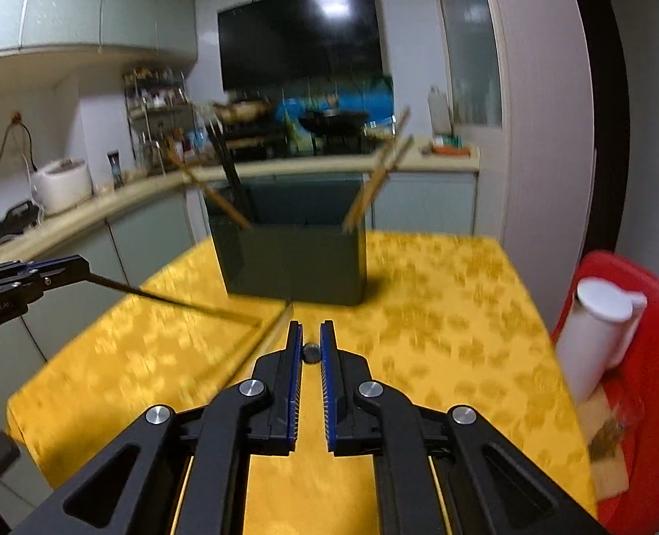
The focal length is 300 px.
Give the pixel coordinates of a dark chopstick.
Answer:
(311, 353)

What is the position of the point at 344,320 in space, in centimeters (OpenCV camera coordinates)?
(1.9, 6.8, 38.1)

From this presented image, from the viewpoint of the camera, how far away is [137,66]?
1.068m

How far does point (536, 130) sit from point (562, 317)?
49.3cm

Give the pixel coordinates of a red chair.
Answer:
(654, 377)

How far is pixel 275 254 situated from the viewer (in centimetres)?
39.0

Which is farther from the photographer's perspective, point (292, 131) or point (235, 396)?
point (292, 131)

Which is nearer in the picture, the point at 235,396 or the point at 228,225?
the point at 235,396

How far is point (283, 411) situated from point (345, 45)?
1539 millimetres

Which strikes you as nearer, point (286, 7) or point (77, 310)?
point (77, 310)

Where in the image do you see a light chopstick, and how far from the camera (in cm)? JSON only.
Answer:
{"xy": [276, 330], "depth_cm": 37.0}

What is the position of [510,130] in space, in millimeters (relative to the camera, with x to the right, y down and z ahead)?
(479, -350, 616)

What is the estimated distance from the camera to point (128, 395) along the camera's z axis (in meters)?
0.261

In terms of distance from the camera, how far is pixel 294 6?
1063 millimetres

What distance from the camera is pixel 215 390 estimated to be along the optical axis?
279mm

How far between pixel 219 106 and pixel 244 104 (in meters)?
0.152

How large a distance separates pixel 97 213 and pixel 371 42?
136.2 cm

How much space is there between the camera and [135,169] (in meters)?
1.218

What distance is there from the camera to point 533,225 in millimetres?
713

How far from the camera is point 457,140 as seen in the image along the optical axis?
990 millimetres

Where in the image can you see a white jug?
(596, 334)
